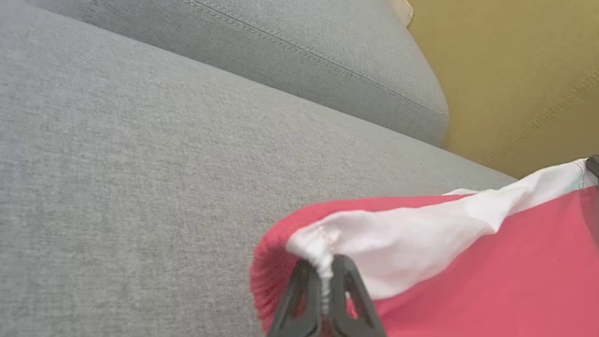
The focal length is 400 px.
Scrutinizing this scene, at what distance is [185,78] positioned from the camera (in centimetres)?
23.9

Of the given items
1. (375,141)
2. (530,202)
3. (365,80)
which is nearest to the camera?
(530,202)

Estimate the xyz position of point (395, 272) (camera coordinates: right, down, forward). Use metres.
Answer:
(0.032, 0.035, 0.129)

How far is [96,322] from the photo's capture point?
0.113 m

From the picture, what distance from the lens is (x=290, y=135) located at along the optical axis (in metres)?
0.249

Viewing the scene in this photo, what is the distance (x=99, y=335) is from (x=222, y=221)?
66mm

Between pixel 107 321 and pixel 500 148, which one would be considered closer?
pixel 107 321

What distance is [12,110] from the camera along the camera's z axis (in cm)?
15.5

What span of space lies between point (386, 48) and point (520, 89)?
234 mm

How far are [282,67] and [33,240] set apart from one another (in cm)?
38.6

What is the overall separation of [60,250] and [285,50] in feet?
1.270

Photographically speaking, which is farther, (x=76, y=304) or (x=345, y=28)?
(x=345, y=28)

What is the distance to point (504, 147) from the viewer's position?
0.653 m

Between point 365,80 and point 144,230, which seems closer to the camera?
point 144,230

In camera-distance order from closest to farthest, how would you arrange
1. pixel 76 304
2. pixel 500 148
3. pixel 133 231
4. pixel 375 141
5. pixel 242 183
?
pixel 76 304 < pixel 133 231 < pixel 242 183 < pixel 375 141 < pixel 500 148

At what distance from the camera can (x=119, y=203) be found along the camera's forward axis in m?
0.147

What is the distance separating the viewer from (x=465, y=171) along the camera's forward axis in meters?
0.397

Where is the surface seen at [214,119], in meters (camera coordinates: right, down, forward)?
(-0.045, -0.025, 0.220)

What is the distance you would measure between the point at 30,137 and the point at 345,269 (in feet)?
0.416

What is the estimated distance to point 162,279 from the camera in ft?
0.436

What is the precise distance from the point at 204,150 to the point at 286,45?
1.011 feet

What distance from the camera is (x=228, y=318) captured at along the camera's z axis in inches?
5.29

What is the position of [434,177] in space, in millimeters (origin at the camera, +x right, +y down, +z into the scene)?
(111, 8, 325)
